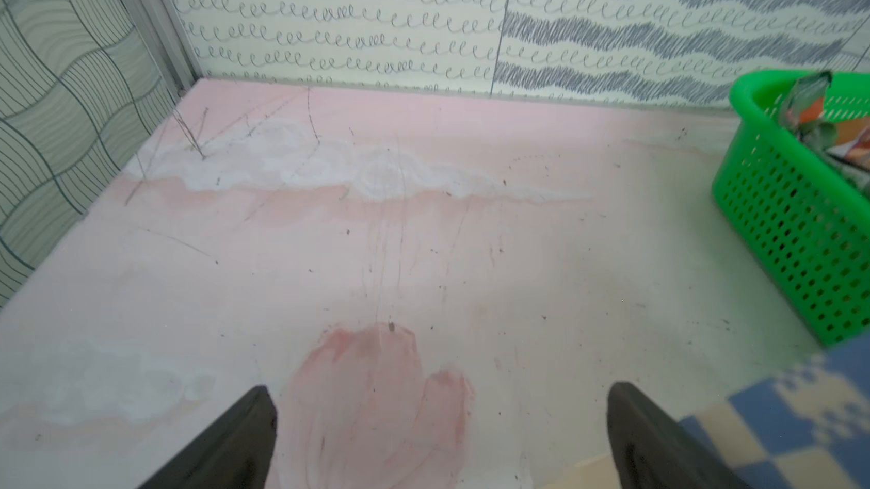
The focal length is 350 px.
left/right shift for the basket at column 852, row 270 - Right by 25.4 cm.
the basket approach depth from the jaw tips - 11.2 cm.
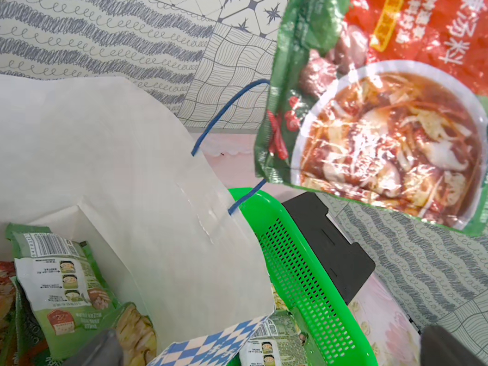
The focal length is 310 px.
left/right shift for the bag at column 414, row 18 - Right by 6.4 cm.
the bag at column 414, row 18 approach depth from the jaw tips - 8.9 cm.
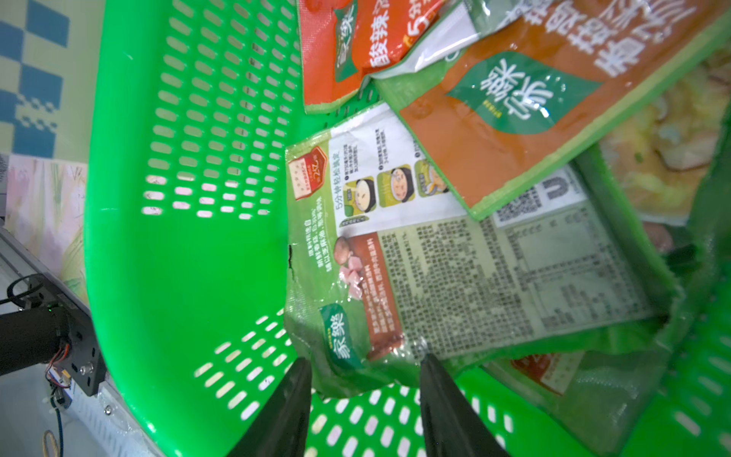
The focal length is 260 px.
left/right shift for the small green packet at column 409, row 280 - Right by 1.9 cm.
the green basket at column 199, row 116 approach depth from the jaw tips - 7.1 cm.
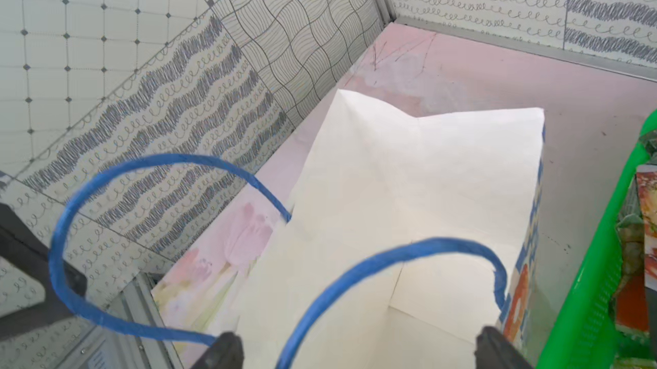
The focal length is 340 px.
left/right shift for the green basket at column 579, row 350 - Right by 19.1 cm.
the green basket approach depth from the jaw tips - 13.0 cm.
